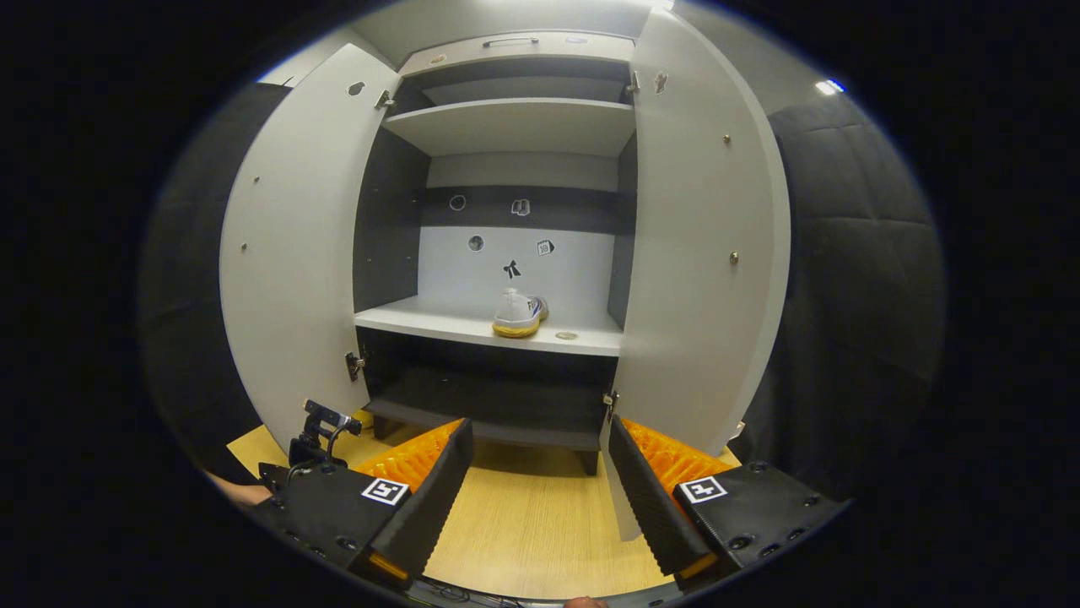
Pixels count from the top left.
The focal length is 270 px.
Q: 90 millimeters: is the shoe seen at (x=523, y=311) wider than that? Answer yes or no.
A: No.
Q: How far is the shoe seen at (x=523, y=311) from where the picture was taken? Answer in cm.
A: 38.4 centimeters.
